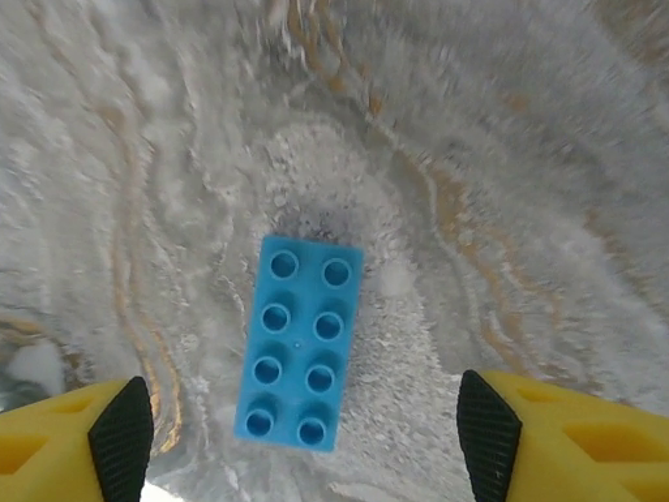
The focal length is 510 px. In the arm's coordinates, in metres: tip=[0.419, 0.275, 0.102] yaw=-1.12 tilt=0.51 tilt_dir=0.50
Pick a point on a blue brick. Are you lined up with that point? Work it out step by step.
Blue brick: pixel (299, 343)
Going straight down, the gripper lands at: (307, 335)
Error right in the image ≈ -0.002 m
Error up in the image ≈ -0.002 m
Image right, in the arm's axes = (cos(yaw), sin(yaw)) = (cos(-1.12), sin(-1.12)) = (0.436, -0.900)
Image up, in the arm's axes = (-sin(yaw), cos(yaw)) = (0.900, 0.436)
Move = error right * image right + error up * image up = -0.002 * (0.436, -0.900) + (-0.002) * (0.900, 0.436) = (-0.003, 0.001) m
Goal = tip + move = (0.419, 0.275) + (-0.003, 0.001) = (0.416, 0.276) m
Distance to move = sqrt((-0.003)^2 + 0.001^2) = 0.003 m
Lined up (within 0.02 m)? 0.003 < 0.02, so yes
